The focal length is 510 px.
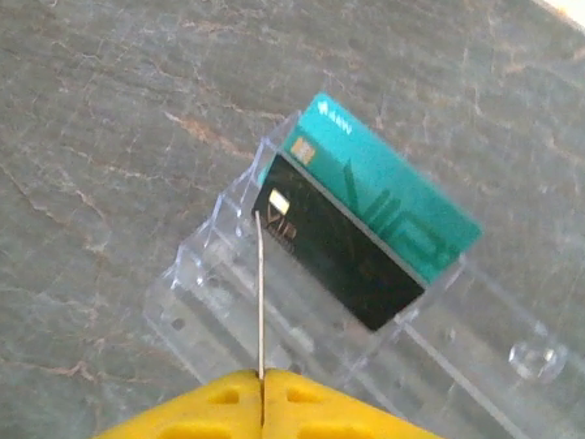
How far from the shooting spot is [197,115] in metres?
0.34

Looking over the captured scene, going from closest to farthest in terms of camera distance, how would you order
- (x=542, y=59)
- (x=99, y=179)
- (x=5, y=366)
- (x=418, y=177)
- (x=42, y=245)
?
1. (x=418, y=177)
2. (x=5, y=366)
3. (x=42, y=245)
4. (x=99, y=179)
5. (x=542, y=59)

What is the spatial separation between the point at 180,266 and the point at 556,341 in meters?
0.23

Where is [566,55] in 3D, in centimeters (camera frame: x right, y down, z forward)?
(22.6, -13.6, 42.7)

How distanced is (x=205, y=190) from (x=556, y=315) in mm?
232

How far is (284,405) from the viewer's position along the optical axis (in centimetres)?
7.7

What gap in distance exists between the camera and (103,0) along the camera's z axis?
0.37 meters

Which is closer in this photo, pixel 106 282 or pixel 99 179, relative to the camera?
pixel 106 282

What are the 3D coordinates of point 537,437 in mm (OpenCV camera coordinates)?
(135, 120, 291)

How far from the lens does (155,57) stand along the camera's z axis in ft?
1.16

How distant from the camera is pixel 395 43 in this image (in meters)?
0.40

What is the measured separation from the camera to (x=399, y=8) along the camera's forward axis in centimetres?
41.7

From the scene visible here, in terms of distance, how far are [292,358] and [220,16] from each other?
0.26 meters

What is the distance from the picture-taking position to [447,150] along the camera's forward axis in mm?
364

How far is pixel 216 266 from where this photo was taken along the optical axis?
0.968ft

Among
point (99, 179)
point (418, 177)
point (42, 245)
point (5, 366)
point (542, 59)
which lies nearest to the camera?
point (418, 177)

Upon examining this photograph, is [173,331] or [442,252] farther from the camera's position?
[173,331]

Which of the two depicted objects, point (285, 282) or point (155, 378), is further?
point (285, 282)

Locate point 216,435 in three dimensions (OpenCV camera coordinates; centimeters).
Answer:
(-1.1, 3.1, 7.2)

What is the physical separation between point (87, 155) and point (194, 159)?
0.07 metres

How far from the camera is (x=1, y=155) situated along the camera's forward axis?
11.94 inches

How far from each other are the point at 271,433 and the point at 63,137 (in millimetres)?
296

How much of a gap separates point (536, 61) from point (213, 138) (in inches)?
10.80
